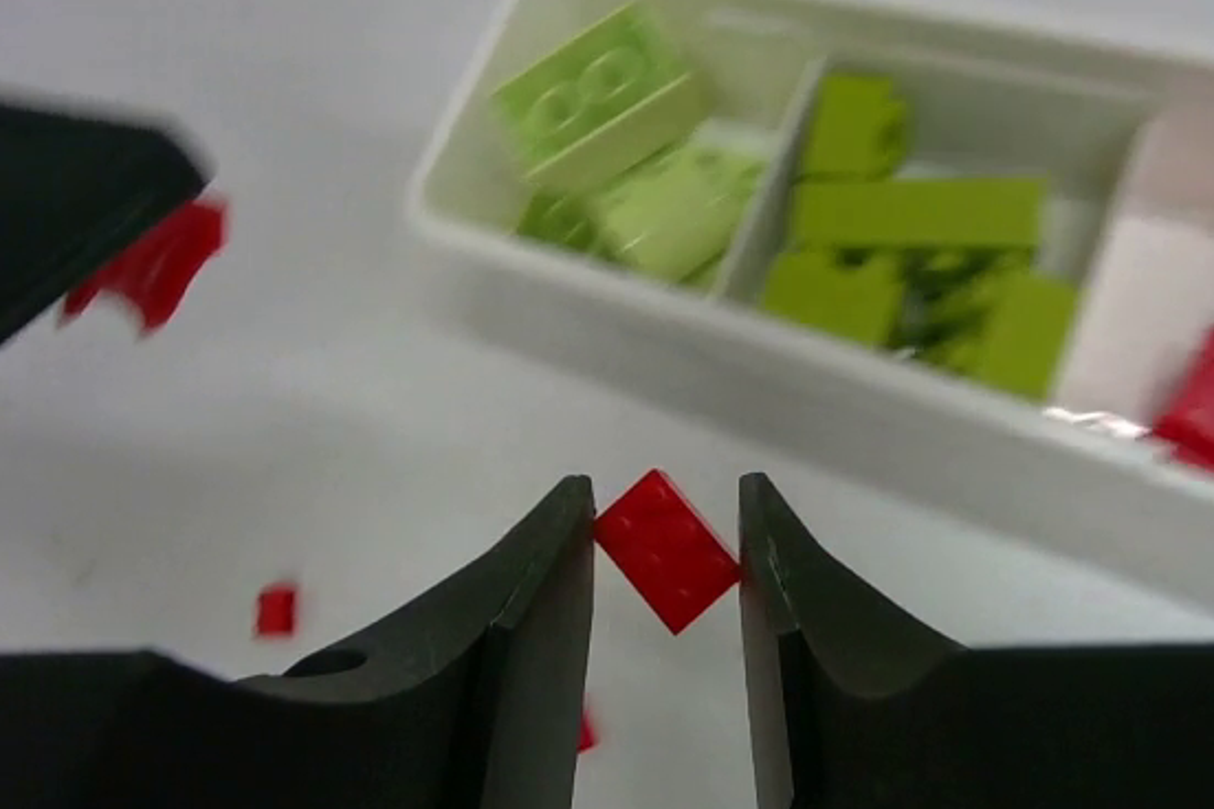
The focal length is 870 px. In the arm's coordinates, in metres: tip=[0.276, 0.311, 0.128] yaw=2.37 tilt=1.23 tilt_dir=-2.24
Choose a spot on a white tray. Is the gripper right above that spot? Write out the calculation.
White tray: at (1182, 157)
Going straight down, the gripper lands at: (668, 494)
Offset right in the picture ≈ 0.111 m
Offset up in the picture ≈ 0.094 m
Picture right, in the arm's axes = (cos(yaw), sin(yaw)) = (cos(2.37), sin(2.37)) = (-0.717, 0.697)
Picture up, in the arm's axes = (-sin(yaw), cos(yaw)) = (-0.697, -0.717)
Move = offset right × picture right + offset up × picture up = 0.111 × (-0.717, 0.697) + 0.094 × (-0.697, -0.717) = (-0.145, 0.010) m
Target = tip + move = (0.276, 0.311) + (-0.145, 0.010) = (0.131, 0.321) m
Distance to move = √((-0.145)² + 0.010²) = 0.145 m
Lined up (within 0.02 m)? 0.145 ≥ 0.02, so no
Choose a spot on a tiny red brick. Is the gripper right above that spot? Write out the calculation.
Tiny red brick: at (654, 535)
Going straight down, the gripper lands at: (668, 494)
Offset right in the picture ≈ -0.003 m
Offset up in the picture ≈ -0.007 m
Picture right, in the arm's axes = (cos(yaw), sin(yaw)) = (cos(2.37), sin(2.37)) = (-0.717, 0.697)
Picture up, in the arm's axes = (-sin(yaw), cos(yaw)) = (-0.697, -0.717)
Move = offset right × picture right + offset up × picture up = -0.003 × (-0.717, 0.697) + (-0.007) × (-0.697, -0.717) = (0.007, 0.003) m
Target = tip + move = (0.276, 0.311) + (0.007, 0.003) = (0.283, 0.314) m
Distance to move = √(0.007² + 0.003²) = 0.008 m
Lined up (within 0.02 m)? 0.008 < 0.02, so yes
